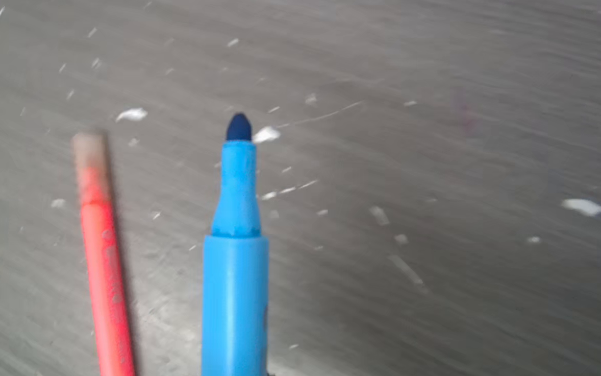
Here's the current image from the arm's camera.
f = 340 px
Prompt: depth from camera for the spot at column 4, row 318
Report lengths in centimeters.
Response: around 16.7 cm

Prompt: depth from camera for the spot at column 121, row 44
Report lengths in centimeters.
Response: around 17.9 cm

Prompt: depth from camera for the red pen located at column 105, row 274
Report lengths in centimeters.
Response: around 15.5 cm

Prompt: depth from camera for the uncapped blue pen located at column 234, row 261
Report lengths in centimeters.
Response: around 6.8 cm

